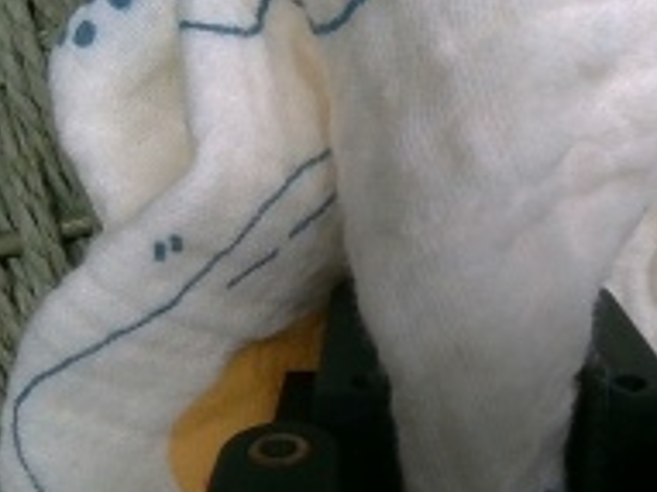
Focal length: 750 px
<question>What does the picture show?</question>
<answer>A close-up of white fabric with blue line markings beside a woven surface, with a yellow-orange patch and dark gripper parts near the bottom.</answer>
<question>the depth at the spot at (610, 56)? Answer in a sentence.</question>
<answer>That's 7.5 cm.</answer>
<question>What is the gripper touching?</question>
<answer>White fabric, between its jaws</answer>
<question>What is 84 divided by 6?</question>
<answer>14</answer>
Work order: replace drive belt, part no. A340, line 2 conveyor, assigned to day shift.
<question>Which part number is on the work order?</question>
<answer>A340</answer>
